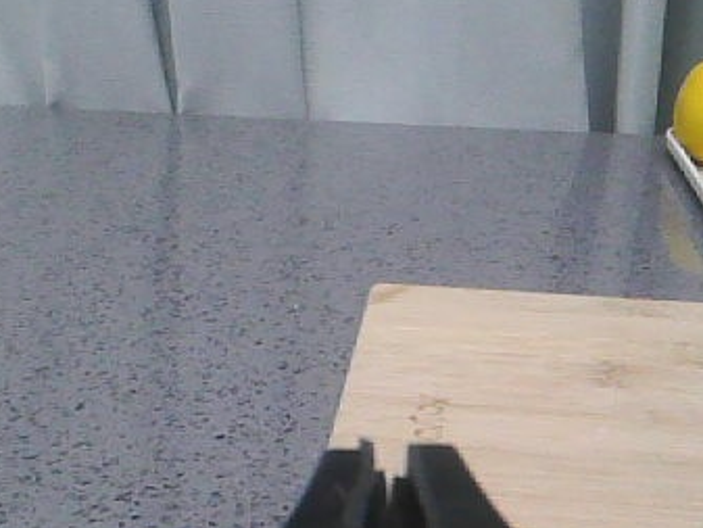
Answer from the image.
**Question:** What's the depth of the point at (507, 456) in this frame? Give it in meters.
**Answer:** 0.269

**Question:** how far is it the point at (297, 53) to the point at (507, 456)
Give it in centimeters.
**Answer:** 45.5

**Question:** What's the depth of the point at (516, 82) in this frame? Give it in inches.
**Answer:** 26.5

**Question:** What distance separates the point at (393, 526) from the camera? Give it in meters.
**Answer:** 0.117

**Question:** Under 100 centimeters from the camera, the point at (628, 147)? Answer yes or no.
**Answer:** yes

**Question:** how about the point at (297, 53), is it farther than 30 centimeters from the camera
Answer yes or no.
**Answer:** yes

